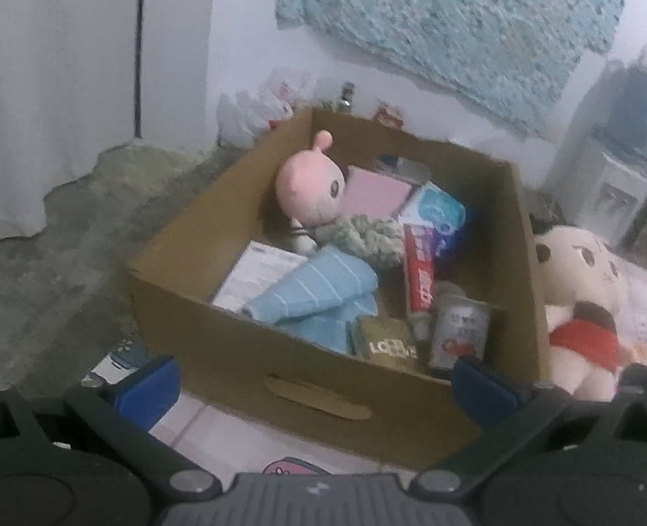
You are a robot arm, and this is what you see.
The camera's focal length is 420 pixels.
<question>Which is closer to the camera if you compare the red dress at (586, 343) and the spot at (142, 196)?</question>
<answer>the red dress at (586, 343)</answer>
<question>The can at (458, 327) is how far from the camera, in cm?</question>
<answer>34.6 centimeters</answer>
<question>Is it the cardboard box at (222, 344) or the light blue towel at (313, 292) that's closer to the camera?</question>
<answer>the cardboard box</answer>
